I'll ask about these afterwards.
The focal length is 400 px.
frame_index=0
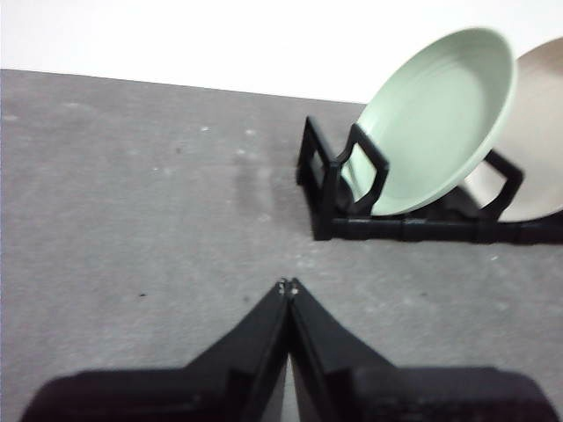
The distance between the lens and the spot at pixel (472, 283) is 0.342 metres.
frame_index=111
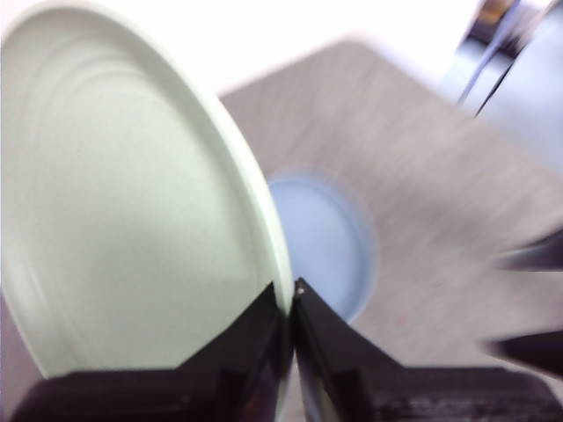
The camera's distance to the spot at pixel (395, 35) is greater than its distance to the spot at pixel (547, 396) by 0.964 metres.
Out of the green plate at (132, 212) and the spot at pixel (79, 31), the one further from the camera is the green plate at (132, 212).
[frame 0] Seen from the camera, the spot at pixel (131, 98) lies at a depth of 0.604 metres.
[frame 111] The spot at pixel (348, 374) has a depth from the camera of 0.061 metres.
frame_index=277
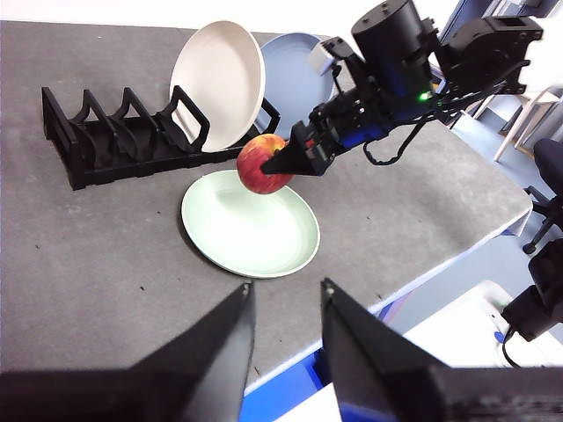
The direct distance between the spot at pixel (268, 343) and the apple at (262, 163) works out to 0.217 metres.
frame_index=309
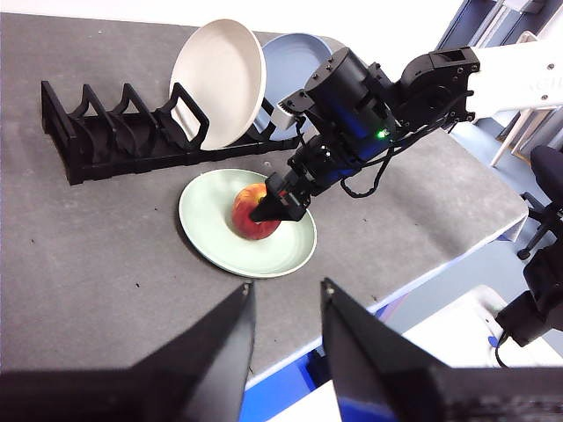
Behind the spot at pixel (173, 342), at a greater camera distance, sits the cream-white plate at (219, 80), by 0.548 metres.
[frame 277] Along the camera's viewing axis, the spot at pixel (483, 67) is 0.393 metres out.
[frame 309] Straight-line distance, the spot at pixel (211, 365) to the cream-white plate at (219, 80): 0.613 metres.
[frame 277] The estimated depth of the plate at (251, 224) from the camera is 0.575 metres.
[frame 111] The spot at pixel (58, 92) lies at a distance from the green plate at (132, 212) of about 0.057 metres.
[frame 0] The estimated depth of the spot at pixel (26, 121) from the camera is 0.485 metres.
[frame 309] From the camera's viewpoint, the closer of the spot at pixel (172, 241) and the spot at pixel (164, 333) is the spot at pixel (164, 333).
